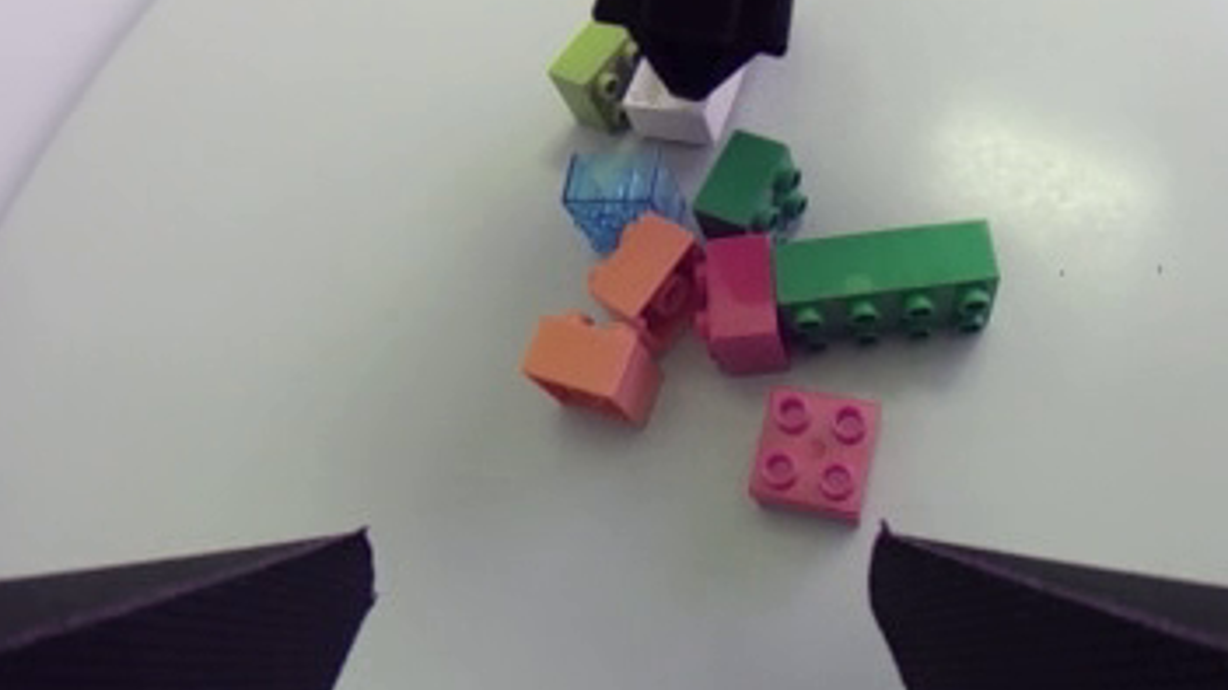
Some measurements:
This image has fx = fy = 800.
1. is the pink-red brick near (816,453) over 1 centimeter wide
yes
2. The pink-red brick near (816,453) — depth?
Somewhere near 20.9 centimeters.
